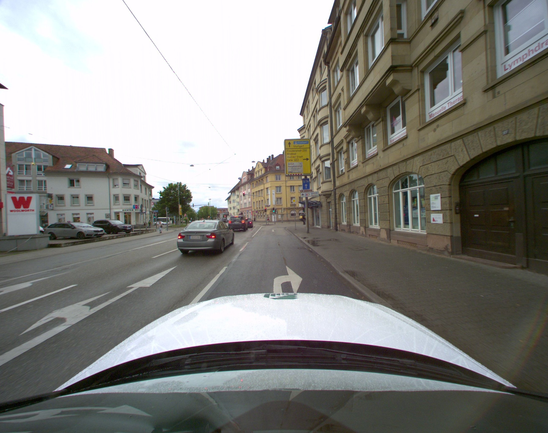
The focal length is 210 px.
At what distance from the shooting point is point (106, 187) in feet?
134

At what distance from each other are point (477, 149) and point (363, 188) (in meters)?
6.50

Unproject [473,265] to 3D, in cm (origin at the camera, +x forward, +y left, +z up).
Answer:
(521, -496, -126)

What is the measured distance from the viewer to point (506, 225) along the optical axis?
4909 mm

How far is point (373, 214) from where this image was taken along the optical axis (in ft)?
36.4

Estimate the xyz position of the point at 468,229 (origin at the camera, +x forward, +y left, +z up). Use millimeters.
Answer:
(5907, -5490, -404)

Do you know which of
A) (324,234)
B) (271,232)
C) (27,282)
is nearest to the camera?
(27,282)

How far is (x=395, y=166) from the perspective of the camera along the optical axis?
28.2 feet

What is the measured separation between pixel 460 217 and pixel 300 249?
5832 millimetres

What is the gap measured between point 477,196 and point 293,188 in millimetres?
52713

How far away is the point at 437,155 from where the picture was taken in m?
6.46

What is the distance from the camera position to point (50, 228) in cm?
1780

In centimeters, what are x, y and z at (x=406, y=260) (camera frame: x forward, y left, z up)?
(621, -390, -135)

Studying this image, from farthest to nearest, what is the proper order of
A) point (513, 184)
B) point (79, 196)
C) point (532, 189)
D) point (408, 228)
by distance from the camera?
1. point (79, 196)
2. point (408, 228)
3. point (513, 184)
4. point (532, 189)

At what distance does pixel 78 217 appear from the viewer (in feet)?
129

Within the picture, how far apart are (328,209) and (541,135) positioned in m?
15.6

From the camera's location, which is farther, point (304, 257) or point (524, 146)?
point (304, 257)

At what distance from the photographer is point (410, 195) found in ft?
26.7

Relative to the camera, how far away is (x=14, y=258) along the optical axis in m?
10.3

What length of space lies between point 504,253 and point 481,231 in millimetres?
716

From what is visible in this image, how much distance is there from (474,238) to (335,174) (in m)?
11.6

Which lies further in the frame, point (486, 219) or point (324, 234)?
point (324, 234)

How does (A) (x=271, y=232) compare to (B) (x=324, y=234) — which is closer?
(B) (x=324, y=234)
